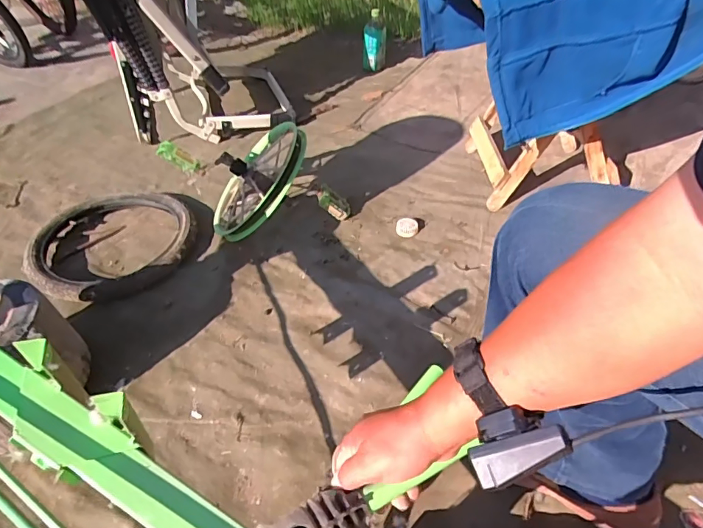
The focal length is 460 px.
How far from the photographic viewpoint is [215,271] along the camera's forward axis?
39.51 inches

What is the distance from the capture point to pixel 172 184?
1246 millimetres

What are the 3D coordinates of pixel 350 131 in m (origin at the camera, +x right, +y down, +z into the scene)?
(-0.004, -0.423, 1.463)

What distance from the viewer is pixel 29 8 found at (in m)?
2.215

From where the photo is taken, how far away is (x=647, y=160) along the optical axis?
1233mm

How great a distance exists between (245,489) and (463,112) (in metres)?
1.331

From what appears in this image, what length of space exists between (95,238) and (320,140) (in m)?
0.684

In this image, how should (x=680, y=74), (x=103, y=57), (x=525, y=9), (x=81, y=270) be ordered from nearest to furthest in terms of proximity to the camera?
(x=525, y=9)
(x=680, y=74)
(x=81, y=270)
(x=103, y=57)

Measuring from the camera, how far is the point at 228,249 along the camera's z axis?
3.446 ft

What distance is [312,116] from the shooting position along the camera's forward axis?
148.5 cm

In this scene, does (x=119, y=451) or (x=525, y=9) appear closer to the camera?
(x=119, y=451)

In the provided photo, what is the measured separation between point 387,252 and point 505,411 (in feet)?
2.464

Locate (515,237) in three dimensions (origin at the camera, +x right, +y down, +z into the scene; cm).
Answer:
(14.3, -2.3, 39.8)

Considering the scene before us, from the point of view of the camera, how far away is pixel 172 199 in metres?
1.164

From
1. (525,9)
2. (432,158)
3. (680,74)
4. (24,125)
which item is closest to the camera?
(525,9)

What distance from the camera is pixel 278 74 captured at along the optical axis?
1754 millimetres

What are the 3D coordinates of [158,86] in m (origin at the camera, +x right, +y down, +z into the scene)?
(-0.533, -0.490, 1.266)

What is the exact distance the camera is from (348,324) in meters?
0.886

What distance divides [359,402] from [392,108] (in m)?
1.078

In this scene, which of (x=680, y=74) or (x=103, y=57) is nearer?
(x=680, y=74)

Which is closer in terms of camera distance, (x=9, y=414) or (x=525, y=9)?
(x=9, y=414)

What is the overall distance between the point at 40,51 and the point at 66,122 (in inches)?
31.51

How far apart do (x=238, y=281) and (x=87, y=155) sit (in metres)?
0.774
